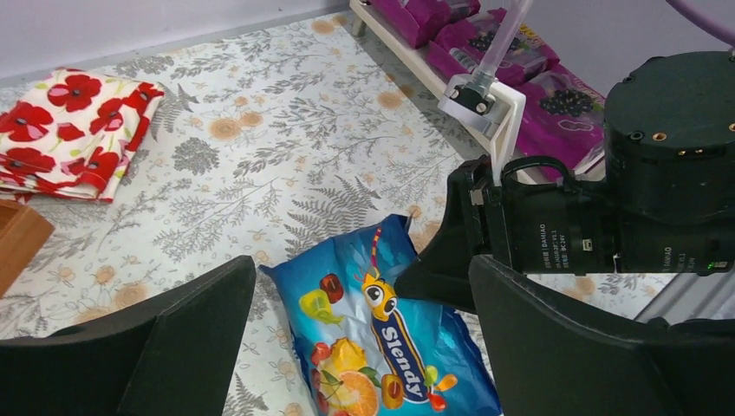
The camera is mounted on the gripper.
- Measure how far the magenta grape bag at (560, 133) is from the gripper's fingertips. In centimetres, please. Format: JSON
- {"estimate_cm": 40.2}
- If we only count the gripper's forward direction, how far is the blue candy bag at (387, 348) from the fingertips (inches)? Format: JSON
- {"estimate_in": 1.3}
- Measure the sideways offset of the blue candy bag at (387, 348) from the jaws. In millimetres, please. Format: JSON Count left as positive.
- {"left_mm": -17}
